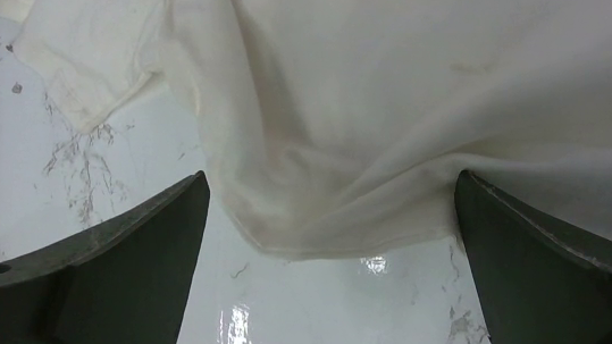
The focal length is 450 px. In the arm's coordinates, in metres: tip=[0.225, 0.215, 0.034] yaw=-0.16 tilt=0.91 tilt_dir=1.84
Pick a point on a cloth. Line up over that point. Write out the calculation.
Cloth: at (376, 24)
Where the gripper would land: (355, 177)
Gap right in the image ~ 0.007 m
Gap up in the image ~ 0.057 m
Image right, in the arm's axes = (cos(yaw), sin(yaw)) = (cos(-0.16), sin(-0.16)) = (0.987, -0.159)
Image up, in the arm's axes = (-sin(yaw), cos(yaw)) = (0.159, 0.987)
Move = gap right * image right + gap up * image up = 0.007 * (0.987, -0.159) + 0.057 * (0.159, 0.987) = (0.016, 0.055) m
Goal = tip + move = (0.225, 0.215) + (0.016, 0.055) = (0.241, 0.270) m
Length of the move = sqrt(0.016**2 + 0.055**2) = 0.057 m
Lined up before the move (within 0.02 m)? 0.057 >= 0.02, so no
